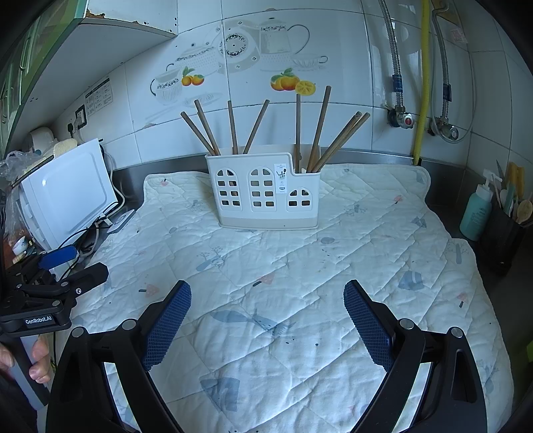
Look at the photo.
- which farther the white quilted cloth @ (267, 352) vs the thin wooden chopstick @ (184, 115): thin wooden chopstick
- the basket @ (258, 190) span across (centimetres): 18.6
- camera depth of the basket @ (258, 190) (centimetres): 34.1
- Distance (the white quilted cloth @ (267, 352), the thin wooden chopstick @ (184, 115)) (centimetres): 33.6
